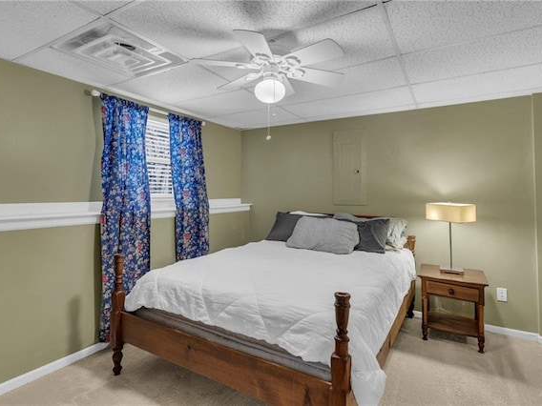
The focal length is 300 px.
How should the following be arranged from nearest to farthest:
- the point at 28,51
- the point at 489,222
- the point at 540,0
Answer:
the point at 540,0, the point at 28,51, the point at 489,222

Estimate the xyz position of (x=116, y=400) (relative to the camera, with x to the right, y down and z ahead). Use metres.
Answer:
(-1.01, 1.30, 1.96)

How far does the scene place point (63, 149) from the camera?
242cm

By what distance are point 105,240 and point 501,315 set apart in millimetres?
3792

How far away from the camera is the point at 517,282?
9.74 ft

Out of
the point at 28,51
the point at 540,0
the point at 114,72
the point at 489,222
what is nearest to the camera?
the point at 540,0

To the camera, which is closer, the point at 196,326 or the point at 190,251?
the point at 196,326

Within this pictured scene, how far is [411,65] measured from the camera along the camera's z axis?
225cm

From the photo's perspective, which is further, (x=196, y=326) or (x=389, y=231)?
(x=389, y=231)

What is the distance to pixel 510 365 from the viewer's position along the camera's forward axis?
7.94 feet

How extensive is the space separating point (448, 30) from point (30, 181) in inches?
117

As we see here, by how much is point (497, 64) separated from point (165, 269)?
9.39 ft

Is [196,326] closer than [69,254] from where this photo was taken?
Yes

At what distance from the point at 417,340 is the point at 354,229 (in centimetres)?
115

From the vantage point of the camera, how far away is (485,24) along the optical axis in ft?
5.61

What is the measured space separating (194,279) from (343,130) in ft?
8.71

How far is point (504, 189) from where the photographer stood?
300cm

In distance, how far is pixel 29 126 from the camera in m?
2.22

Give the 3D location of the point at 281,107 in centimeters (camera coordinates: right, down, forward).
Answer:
(11, -105, 331)

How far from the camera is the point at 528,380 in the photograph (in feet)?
7.26

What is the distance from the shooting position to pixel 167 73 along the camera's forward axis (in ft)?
7.78

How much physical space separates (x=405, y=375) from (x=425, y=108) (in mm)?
2620

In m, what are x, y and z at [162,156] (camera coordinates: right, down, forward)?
(-1.22, -0.52, 3.36)
